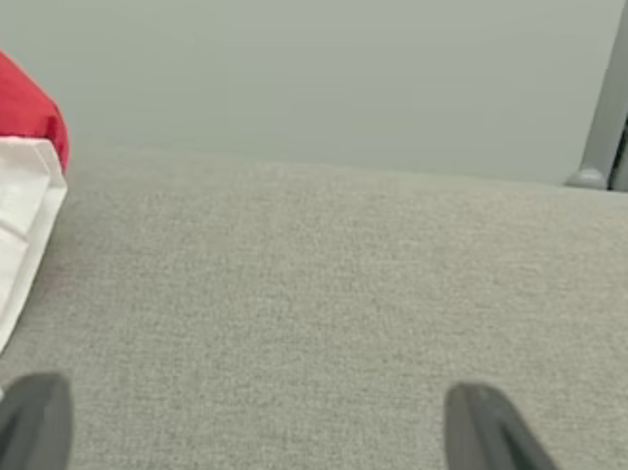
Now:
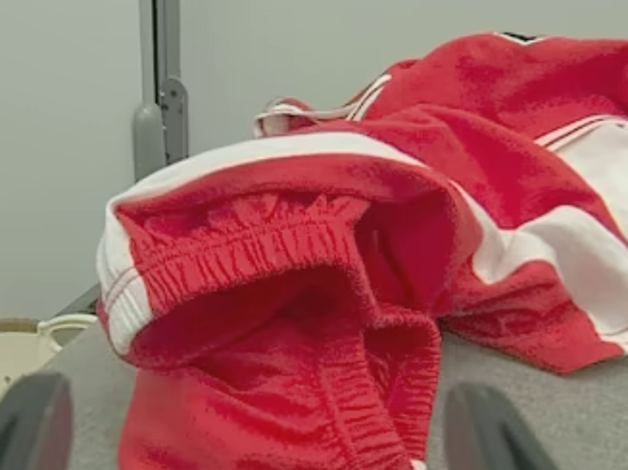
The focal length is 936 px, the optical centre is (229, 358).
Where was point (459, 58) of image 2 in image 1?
out of view
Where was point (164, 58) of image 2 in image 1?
out of view
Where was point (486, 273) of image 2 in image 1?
out of view
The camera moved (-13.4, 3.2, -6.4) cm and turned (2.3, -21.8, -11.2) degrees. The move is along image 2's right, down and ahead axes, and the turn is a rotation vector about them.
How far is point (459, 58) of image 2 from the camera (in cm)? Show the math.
Match in image 1: out of view, so can't triangulate
Depth by eye ~ 48.0 cm
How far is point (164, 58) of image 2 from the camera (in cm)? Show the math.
Match in image 1: out of view, so can't triangulate
Depth by eye ~ 108.6 cm
